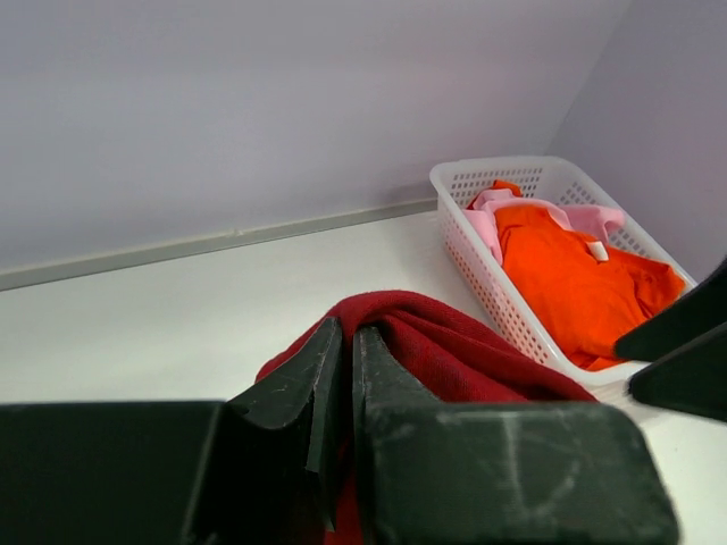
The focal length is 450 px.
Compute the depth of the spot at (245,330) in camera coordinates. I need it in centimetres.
Roughly 50.1 cm.
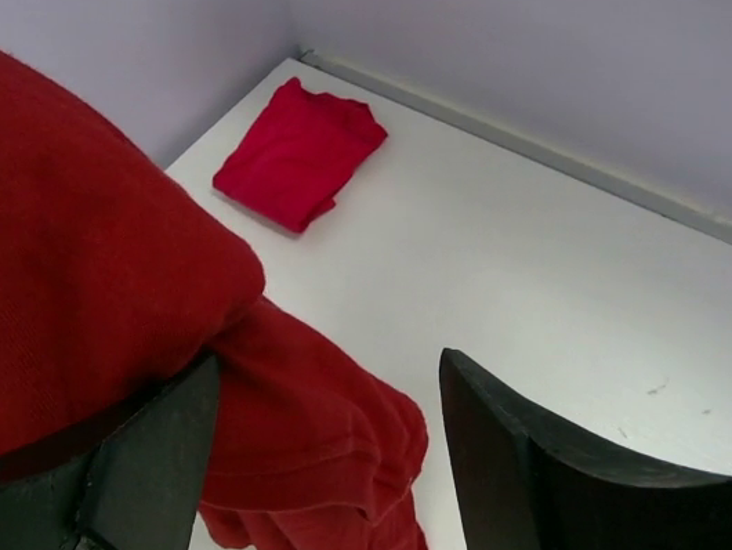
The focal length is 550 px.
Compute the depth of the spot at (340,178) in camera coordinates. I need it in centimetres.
Roughly 66.8 cm.
